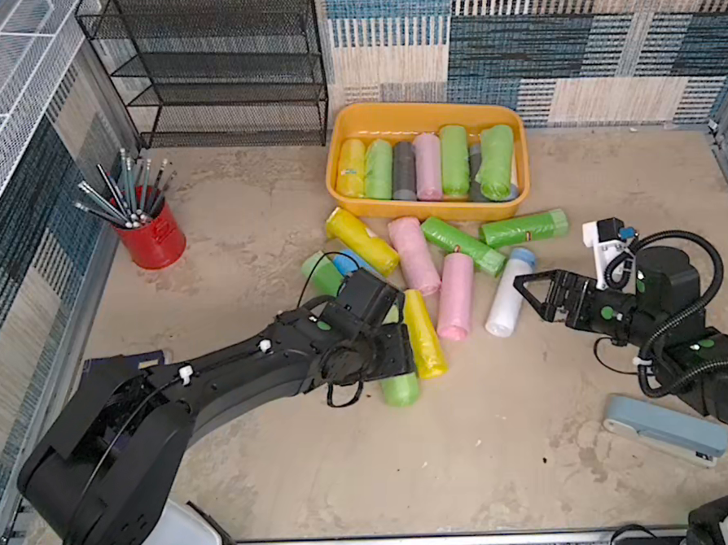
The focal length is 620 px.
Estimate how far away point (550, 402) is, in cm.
89.8
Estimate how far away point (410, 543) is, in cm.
79.9
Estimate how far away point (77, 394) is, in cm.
47.0
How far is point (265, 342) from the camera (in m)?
0.596
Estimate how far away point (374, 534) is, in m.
0.787
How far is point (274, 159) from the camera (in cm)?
119.3
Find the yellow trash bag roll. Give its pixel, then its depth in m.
(352, 162), 1.130 m
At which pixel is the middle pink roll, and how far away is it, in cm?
(457, 269), 99.4 cm
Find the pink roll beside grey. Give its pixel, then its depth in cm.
(427, 144), 114.4 cm
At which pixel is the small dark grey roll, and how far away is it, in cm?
(404, 154), 114.4 cm
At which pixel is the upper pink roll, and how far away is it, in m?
(421, 272), 0.997 m
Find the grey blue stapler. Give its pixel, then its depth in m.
(700, 442), 0.796 m
